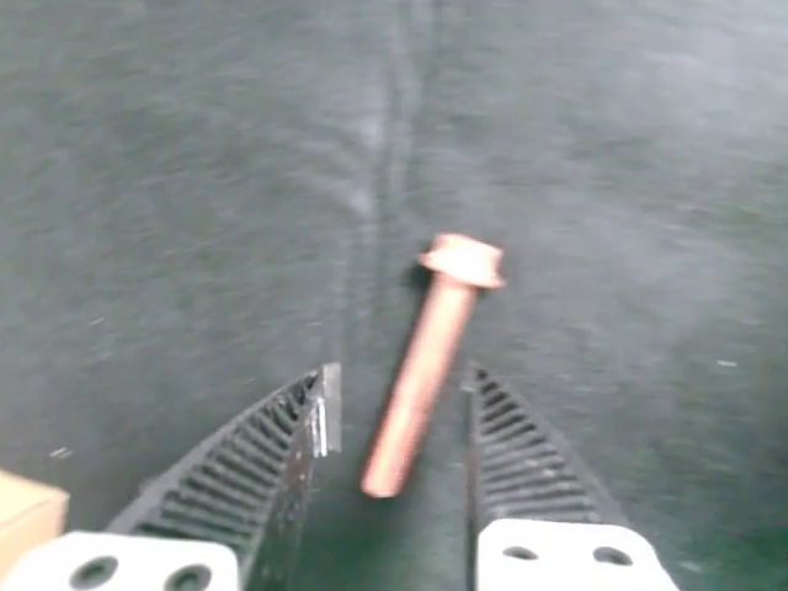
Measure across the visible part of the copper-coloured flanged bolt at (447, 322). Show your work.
True size: about 6.8 cm
Edge pixels: (408, 472), (471, 237)
Size in pixels = sqrt((471 - 408)^2 + (472 - 237)^2) = 243 px
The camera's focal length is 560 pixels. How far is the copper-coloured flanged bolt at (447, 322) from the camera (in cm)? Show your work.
Distance = focal length * true size / size in pixels = 560 * 6.8 / 243 = 15.7 cm
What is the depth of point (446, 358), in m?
0.15
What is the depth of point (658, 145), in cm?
13.7
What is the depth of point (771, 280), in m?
0.14
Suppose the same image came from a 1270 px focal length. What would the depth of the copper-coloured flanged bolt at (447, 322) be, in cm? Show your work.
Distance = focal length * true size / size in pixels = 1270 * 6.8 / 243 = 35.5 cm
